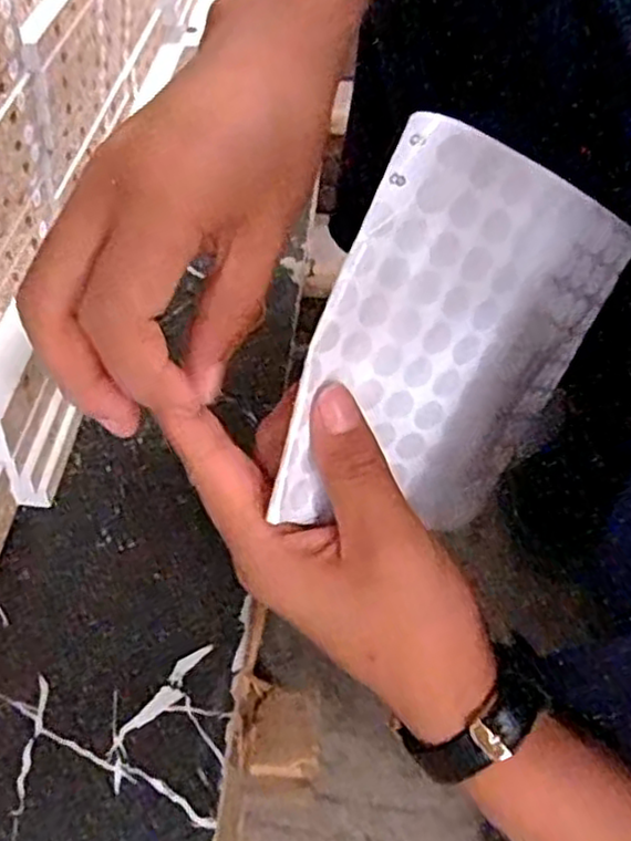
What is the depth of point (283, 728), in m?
0.372
